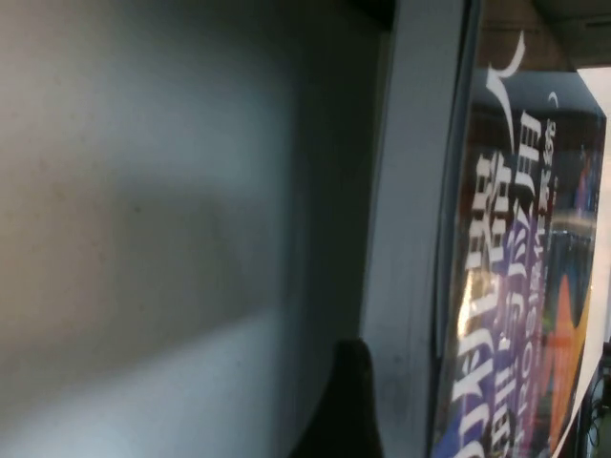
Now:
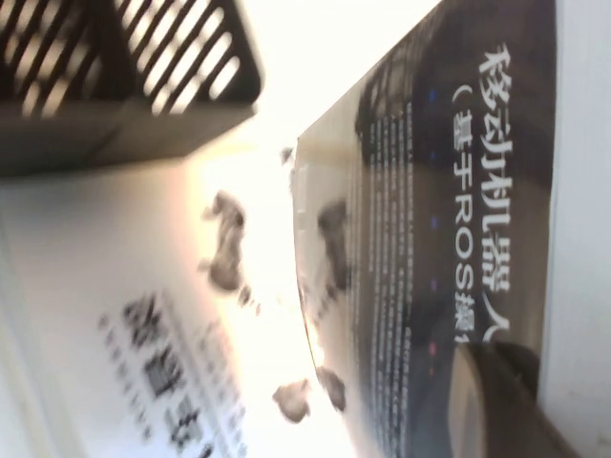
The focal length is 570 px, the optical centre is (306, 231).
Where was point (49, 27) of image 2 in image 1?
out of view
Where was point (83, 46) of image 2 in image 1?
out of view
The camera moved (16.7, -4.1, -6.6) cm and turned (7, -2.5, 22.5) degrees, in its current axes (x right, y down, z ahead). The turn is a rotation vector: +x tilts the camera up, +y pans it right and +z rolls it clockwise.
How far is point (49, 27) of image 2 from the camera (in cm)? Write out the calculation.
In image 1: out of view, so can't triangulate
Depth ≈ 32.5 cm
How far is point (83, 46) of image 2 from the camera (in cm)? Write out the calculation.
In image 1: out of view, so can't triangulate
Depth ≈ 33.9 cm
